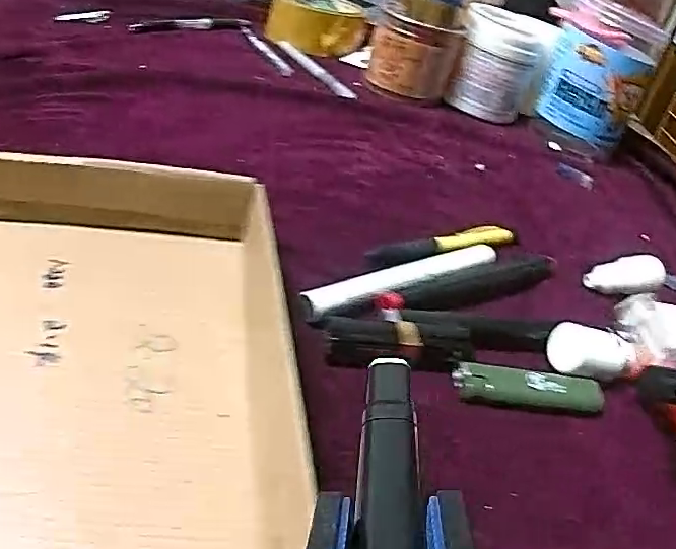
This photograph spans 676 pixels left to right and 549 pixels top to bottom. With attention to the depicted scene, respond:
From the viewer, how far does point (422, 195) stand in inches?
17.03

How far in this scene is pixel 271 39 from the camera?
24.99 inches

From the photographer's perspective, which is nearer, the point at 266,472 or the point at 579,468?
the point at 266,472

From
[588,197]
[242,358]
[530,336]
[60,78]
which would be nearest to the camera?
[242,358]

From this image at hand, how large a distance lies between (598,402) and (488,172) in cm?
25.9

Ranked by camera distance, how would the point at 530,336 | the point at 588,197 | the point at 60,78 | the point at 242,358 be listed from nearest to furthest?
the point at 242,358, the point at 530,336, the point at 60,78, the point at 588,197

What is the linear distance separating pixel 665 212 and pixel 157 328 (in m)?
0.49

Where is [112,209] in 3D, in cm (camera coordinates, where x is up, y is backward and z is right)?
(3.6, -30.9, -11.7)

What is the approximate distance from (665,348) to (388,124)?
0.984ft

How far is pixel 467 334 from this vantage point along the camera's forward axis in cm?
29.7

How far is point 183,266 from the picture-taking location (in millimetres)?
302

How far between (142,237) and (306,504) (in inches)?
7.31

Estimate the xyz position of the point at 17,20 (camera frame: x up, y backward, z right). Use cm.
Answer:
(27.1, -54.7, -33.1)

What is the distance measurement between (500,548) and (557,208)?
0.33 meters

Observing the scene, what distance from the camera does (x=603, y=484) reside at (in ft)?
0.85

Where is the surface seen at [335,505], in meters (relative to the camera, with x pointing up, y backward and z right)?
(-0.042, -0.108, -0.001)

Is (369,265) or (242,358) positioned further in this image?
(369,265)

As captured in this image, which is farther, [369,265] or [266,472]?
[369,265]

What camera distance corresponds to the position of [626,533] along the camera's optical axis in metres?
0.24

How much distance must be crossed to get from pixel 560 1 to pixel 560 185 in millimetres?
1560

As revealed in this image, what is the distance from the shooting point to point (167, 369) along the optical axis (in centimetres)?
24.9

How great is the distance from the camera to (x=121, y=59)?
0.51m

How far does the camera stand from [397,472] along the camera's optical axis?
0.13 m
